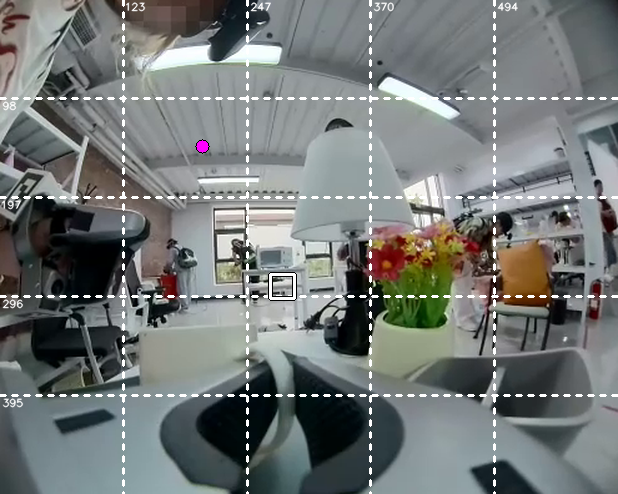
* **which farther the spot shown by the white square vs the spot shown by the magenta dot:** the spot shown by the magenta dot
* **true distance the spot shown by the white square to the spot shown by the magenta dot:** 9.1 ft
